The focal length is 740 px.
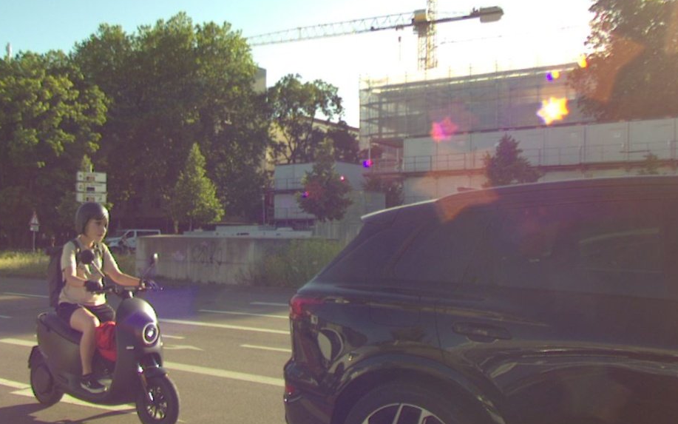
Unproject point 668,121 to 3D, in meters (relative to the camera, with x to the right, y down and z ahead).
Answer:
(19.12, -5.20, 47.30)

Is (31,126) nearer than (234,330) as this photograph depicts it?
No

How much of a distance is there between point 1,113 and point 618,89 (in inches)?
2066

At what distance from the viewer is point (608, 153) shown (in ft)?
160

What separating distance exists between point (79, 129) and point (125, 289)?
62.2 meters

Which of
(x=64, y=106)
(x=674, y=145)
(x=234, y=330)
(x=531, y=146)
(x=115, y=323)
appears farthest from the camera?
(x=64, y=106)

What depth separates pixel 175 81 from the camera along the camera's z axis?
7737 cm

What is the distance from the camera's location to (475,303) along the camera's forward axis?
3.27 m

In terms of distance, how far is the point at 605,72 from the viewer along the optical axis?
6321cm

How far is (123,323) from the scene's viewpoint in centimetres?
568

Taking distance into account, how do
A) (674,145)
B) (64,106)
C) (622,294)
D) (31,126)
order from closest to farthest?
(622,294) → (674,145) → (31,126) → (64,106)

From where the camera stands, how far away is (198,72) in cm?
7772

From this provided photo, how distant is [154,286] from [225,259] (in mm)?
11280

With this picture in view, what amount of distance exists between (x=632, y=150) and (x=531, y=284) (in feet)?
158

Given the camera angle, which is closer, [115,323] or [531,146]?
[115,323]

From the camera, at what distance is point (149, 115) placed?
77.7 m

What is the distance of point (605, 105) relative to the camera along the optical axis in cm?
6381

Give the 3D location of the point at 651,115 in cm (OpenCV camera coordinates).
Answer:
(2123, -650, 5510)

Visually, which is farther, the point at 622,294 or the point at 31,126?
the point at 31,126

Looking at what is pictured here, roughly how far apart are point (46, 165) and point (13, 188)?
22.7 feet

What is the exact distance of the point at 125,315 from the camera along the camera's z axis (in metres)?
5.25

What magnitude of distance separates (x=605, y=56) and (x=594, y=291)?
6452 centimetres

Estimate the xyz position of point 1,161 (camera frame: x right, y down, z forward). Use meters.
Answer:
(-29.53, -4.32, 61.15)
